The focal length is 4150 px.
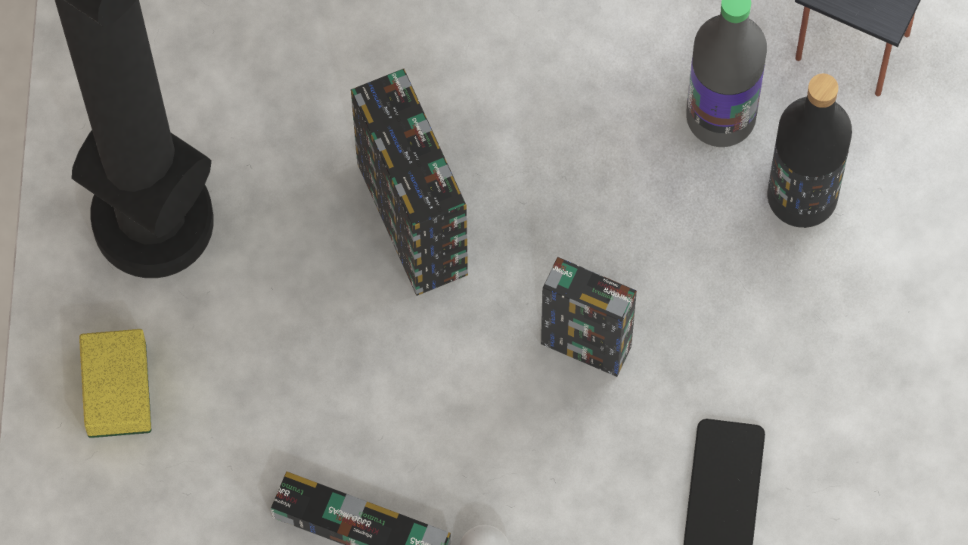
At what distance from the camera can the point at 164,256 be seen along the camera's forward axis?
4.379 meters

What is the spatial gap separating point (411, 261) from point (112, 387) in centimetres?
33.8

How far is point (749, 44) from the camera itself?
4.255 m

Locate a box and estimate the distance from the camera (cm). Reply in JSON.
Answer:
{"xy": [348, 517], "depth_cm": 427.8}

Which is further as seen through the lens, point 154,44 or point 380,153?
point 154,44

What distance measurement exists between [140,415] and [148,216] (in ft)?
0.723

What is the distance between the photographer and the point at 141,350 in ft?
14.236

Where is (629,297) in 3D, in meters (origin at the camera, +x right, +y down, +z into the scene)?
(0.148, 0.026, 4.209)

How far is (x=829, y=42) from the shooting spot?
4.497m

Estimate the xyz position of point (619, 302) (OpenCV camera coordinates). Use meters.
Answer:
(0.138, 0.030, 4.207)

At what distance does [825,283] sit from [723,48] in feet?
1.011

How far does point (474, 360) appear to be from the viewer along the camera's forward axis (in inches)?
172.28

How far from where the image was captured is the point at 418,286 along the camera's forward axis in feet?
14.352

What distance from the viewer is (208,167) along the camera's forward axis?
4290mm

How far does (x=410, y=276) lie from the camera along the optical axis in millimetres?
4385

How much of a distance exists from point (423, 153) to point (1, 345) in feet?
4.289
